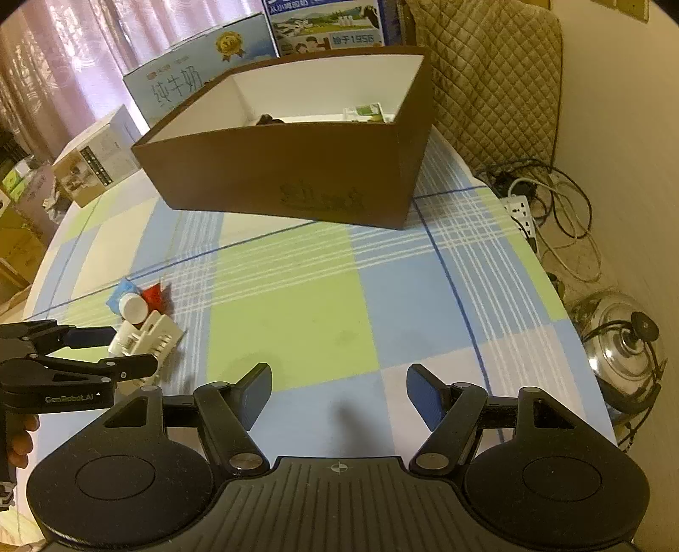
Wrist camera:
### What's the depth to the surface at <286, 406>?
roughly 9.0 inches

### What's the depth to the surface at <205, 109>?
roughly 16.3 inches

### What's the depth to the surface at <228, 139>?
roughly 10.4 inches

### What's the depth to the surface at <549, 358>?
roughly 8.0 inches

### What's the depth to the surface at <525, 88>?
roughly 21.6 inches

